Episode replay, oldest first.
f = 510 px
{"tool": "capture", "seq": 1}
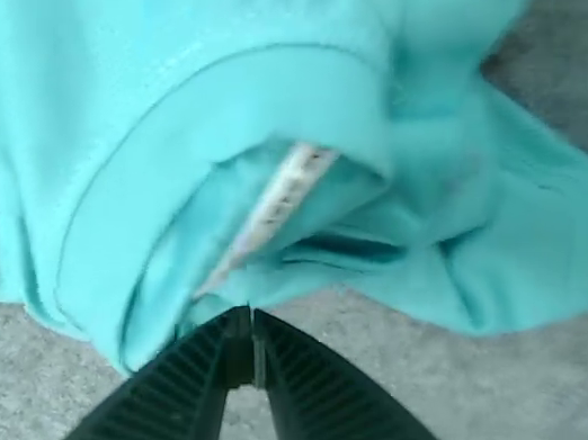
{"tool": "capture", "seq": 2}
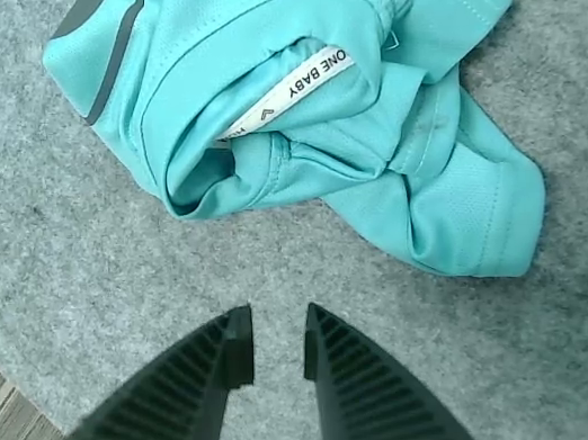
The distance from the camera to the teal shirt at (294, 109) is 7.1 in.
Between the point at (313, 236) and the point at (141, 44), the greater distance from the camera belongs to the point at (313, 236).
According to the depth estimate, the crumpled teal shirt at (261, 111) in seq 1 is 4.0 in from the camera.
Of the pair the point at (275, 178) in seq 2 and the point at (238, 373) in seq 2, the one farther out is the point at (275, 178) in seq 2.
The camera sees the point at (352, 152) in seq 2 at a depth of 7.5 in.
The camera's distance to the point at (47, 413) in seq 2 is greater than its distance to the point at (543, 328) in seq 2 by 1.7 in.
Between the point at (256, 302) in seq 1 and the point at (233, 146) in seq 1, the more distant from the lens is the point at (256, 302) in seq 1.
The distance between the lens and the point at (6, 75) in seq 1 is 4.2 in.
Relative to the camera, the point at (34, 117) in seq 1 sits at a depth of 4.3 in.
